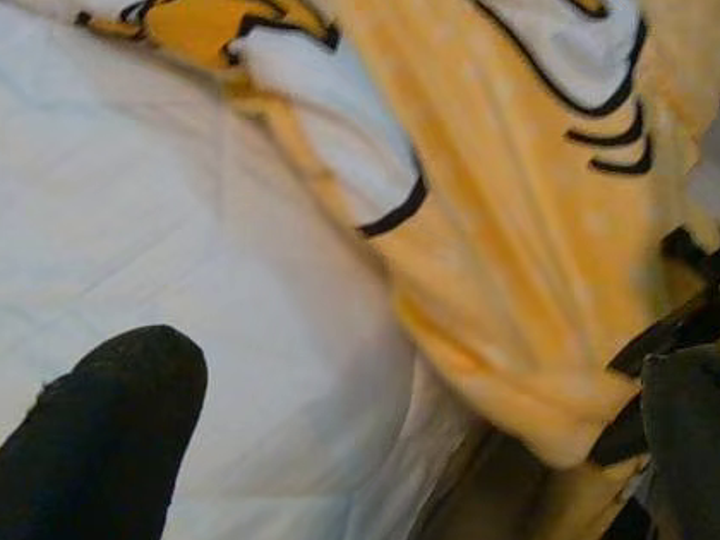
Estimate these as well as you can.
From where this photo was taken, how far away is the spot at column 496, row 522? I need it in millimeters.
approximately 839 mm
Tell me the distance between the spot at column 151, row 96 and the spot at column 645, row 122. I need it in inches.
approximately 9.6 in
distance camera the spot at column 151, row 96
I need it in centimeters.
approximately 36.5 cm
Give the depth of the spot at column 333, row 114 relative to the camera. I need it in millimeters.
approximately 305 mm
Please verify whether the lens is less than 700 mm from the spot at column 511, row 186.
yes
